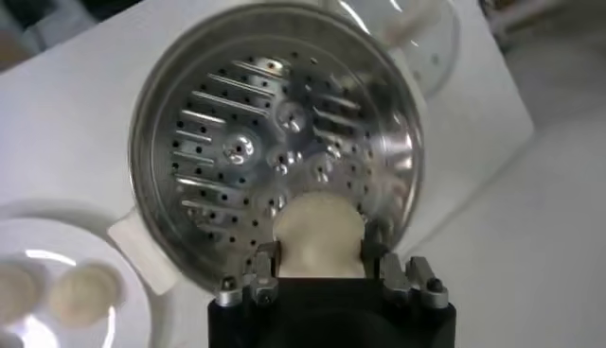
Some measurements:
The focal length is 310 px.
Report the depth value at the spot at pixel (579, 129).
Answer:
0.652 m.
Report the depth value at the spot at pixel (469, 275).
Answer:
0.478 m.
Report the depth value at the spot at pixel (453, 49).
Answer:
0.604 m.
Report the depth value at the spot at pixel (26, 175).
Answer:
0.414 m.
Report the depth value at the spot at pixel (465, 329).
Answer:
0.405 m.
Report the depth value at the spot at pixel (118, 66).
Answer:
0.443 m.
